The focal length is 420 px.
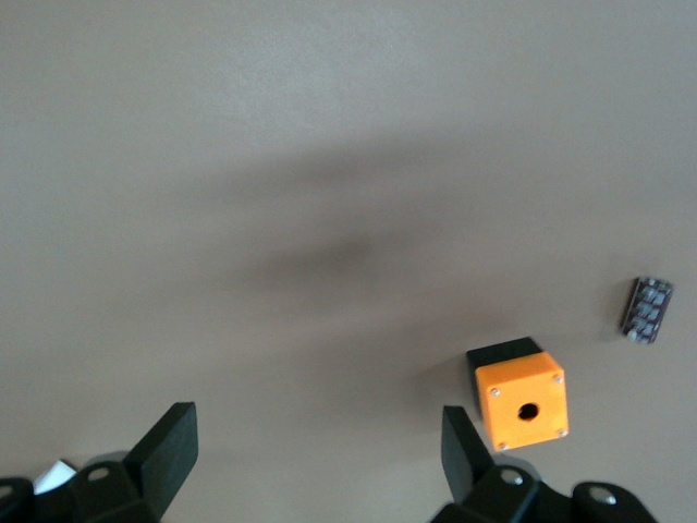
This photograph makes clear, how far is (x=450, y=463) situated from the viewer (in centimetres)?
13.4

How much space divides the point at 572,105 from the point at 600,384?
0.303m

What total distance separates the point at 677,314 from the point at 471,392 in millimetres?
232

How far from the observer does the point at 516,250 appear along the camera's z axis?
40.6 cm

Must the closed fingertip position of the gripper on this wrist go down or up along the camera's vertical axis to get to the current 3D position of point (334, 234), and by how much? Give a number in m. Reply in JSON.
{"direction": "up", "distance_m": 0.086}

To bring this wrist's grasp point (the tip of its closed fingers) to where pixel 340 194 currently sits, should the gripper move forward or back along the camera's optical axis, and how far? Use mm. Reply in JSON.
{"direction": "forward", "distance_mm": 215}

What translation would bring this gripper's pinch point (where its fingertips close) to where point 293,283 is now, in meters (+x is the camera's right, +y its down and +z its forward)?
(-0.045, -0.040, 0.242)

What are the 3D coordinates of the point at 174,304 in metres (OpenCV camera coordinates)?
(-0.171, 0.040, 0.406)

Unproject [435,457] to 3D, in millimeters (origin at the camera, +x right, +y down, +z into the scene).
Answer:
(97, 225, 488)

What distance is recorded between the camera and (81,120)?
34.7 cm

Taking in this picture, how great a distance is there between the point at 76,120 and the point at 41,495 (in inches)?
13.20

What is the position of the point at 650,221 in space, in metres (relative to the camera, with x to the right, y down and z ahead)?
(0.290, -0.040, 0.404)

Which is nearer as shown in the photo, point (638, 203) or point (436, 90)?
point (436, 90)

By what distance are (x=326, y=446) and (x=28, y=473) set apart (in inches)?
13.02

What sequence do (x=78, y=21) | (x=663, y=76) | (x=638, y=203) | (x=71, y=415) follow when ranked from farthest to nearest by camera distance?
1. (x=71, y=415)
2. (x=638, y=203)
3. (x=663, y=76)
4. (x=78, y=21)

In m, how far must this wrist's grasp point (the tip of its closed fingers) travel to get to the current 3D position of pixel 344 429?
0.328

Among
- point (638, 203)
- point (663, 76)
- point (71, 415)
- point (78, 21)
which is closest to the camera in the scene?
point (78, 21)

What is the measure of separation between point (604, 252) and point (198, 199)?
390 mm

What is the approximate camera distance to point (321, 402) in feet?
1.487

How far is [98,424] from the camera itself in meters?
0.448

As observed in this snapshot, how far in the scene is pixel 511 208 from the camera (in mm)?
392

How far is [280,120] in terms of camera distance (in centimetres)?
35.5

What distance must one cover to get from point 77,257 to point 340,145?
262mm

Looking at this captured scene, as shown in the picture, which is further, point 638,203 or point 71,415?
point 71,415

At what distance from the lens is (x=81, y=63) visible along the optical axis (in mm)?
333

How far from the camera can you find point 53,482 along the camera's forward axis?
44.0 centimetres

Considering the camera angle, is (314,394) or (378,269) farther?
(314,394)
